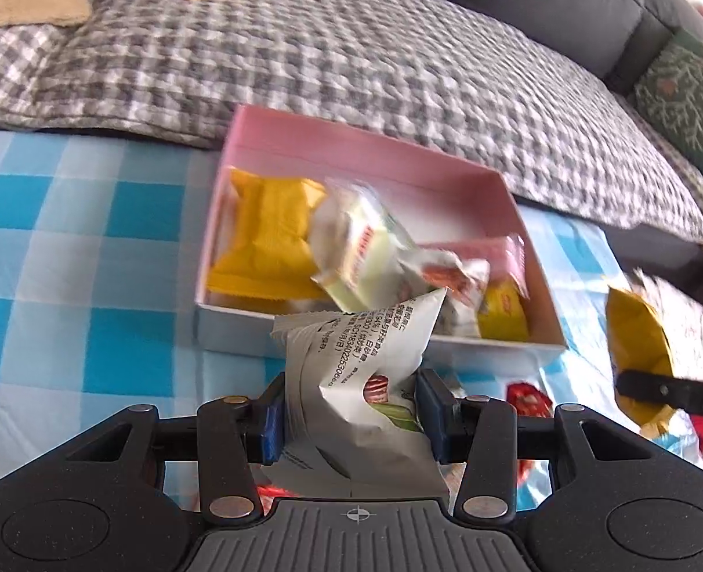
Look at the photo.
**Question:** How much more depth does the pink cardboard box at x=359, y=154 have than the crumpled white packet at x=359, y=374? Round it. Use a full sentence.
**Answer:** Taking the crumpled white packet at x=359, y=374 as the reference, the pink cardboard box at x=359, y=154 is farther away by 25cm.

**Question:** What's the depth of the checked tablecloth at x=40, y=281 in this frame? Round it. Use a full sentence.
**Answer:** Along the camera's viewing axis, the checked tablecloth at x=40, y=281 is 23cm out.

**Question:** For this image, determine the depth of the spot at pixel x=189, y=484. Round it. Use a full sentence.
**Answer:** From the lens, the spot at pixel x=189, y=484 is about 20cm away.

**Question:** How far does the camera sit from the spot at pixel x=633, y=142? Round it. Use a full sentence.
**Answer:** Seen from the camera, the spot at pixel x=633, y=142 lies at a depth of 63cm.

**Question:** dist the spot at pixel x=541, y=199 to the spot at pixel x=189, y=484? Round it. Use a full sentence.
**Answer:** Measured in 3D, the distance from the spot at pixel x=541, y=199 to the spot at pixel x=189, y=484 is 44cm.

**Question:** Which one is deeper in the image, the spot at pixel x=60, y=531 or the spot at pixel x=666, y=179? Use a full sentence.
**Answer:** Depth comparison of the spot at pixel x=666, y=179 and the spot at pixel x=60, y=531: the farther is the spot at pixel x=666, y=179.

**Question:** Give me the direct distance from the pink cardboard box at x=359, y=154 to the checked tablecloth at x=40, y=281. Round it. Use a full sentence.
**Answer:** The distance of the pink cardboard box at x=359, y=154 from the checked tablecloth at x=40, y=281 is about 27cm.

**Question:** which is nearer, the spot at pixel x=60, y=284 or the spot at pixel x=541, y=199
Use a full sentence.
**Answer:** Depth-wise, of the spot at pixel x=60, y=284 and the spot at pixel x=541, y=199, the nearer is the spot at pixel x=60, y=284.

